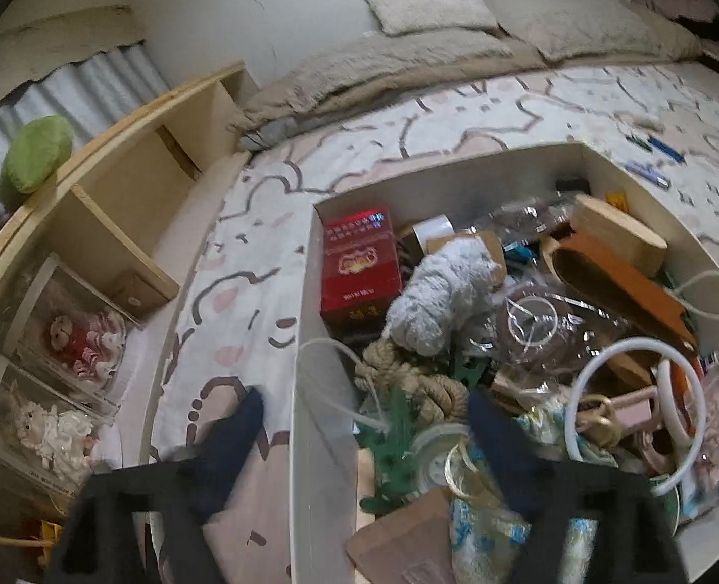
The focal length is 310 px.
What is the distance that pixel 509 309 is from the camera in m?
0.164

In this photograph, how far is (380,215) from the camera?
0.783 feet

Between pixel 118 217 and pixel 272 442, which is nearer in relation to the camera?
pixel 272 442

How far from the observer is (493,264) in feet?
0.596

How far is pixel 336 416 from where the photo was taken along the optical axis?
0.175m

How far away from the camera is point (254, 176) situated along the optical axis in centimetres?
67.5

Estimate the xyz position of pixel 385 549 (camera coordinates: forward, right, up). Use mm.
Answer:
(111, 12, -123)

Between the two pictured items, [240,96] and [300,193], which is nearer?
[300,193]

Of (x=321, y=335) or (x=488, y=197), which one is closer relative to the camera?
(x=321, y=335)

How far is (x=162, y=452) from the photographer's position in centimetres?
26.0

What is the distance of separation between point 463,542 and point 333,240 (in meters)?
0.216

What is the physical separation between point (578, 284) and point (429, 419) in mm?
110

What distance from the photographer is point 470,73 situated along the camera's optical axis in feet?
2.205

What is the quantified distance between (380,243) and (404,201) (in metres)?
0.063

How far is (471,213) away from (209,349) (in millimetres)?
325

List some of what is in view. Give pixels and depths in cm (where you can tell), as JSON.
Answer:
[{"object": "white container", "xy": [310, 467], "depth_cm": 12.5}, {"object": "green clip", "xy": [396, 447]}]

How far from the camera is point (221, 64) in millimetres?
933

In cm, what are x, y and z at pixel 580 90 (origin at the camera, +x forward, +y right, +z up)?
(47.9, 51.8, 49.0)
